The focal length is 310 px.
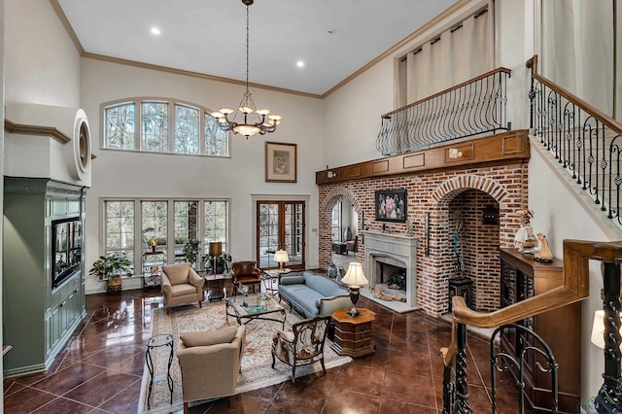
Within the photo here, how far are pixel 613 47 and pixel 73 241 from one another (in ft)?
28.0

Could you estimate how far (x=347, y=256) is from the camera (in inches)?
443

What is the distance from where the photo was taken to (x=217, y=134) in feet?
29.7

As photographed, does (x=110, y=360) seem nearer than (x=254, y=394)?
No

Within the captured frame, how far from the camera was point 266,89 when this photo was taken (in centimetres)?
946

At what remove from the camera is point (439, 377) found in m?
3.86

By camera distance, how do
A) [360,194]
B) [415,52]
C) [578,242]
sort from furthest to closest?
[360,194], [415,52], [578,242]

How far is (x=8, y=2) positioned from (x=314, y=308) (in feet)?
20.3

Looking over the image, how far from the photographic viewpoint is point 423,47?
21.3ft

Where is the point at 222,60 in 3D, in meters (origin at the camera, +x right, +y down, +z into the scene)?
(-2.26, -3.72, 7.80)

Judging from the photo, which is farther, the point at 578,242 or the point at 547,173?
the point at 547,173

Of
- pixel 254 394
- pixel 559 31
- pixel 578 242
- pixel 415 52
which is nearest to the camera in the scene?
pixel 578 242

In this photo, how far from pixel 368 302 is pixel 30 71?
729cm

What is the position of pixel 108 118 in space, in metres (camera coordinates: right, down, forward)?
(-5.15, -2.26, 7.79)

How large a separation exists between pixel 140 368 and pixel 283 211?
20.5ft

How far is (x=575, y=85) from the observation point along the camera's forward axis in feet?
14.1

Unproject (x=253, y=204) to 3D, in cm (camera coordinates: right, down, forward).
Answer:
(-176, -7, 931)

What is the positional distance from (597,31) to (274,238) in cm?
822

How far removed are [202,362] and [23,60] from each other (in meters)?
5.08

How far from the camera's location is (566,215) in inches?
132

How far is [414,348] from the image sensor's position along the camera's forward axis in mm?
4645

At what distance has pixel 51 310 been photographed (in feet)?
14.0
